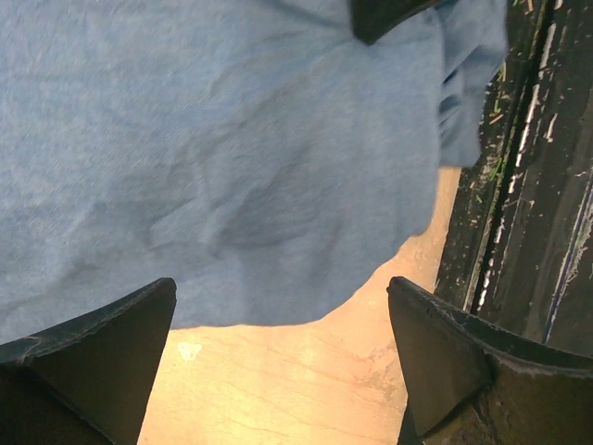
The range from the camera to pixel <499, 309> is 284 mm.
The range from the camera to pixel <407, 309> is 124 mm.
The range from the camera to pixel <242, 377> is 279 mm.
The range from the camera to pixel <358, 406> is 294 mm.
